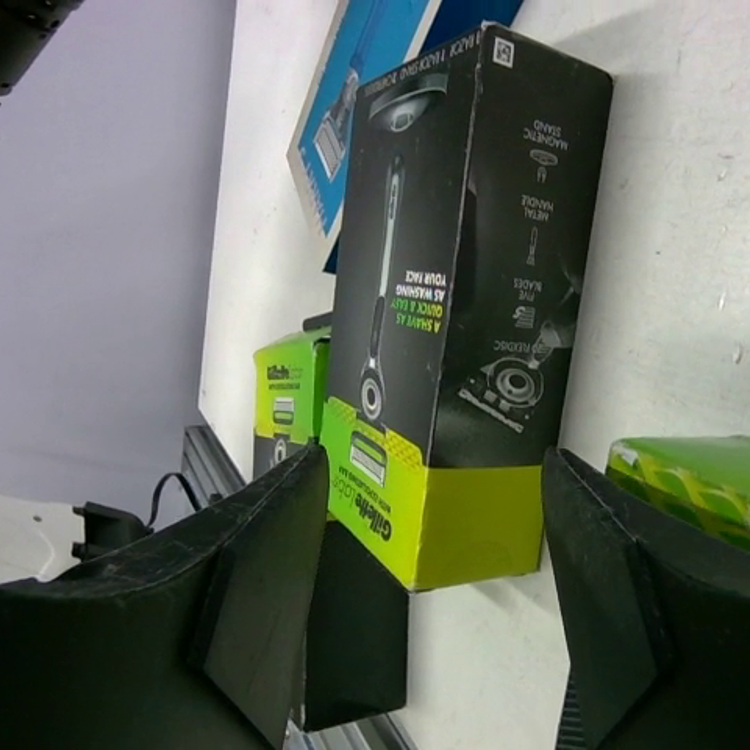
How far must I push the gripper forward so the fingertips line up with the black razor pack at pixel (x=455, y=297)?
Roughly 5.8cm ahead of the tips.
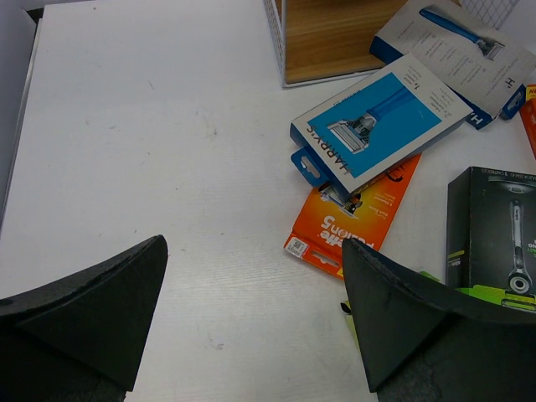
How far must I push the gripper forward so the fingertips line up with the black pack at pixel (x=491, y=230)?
Roughly 11.8cm ahead of the tips.
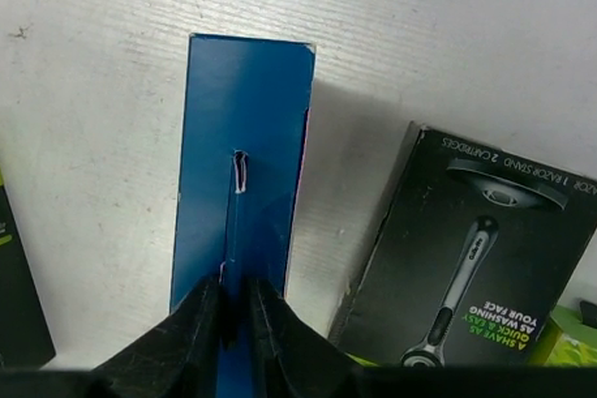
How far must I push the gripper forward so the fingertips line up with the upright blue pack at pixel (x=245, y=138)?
Roughly 2.5cm ahead of the tips.
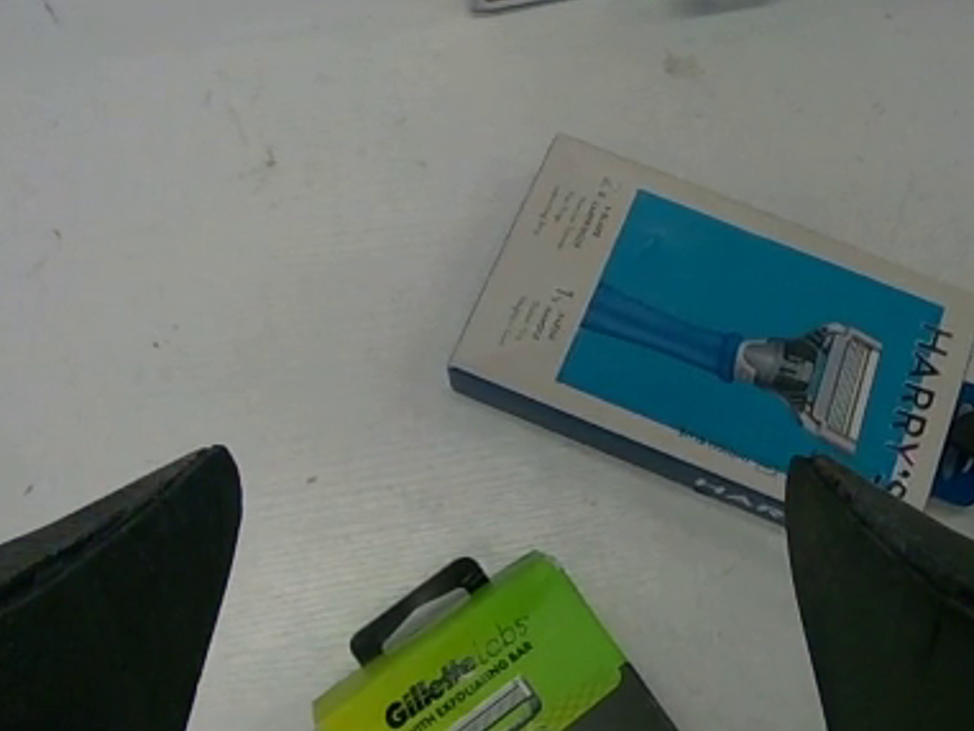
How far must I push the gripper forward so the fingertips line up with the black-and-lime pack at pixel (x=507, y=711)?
Roughly 3.7cm ahead of the tips.
